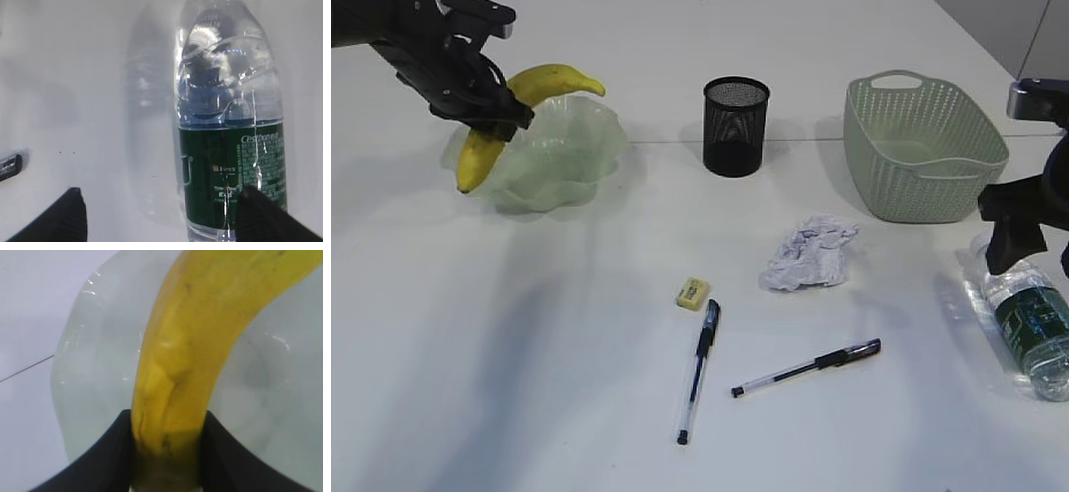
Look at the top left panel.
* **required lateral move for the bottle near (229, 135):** right
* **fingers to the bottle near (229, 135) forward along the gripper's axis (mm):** 50
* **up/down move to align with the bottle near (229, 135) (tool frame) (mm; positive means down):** -1
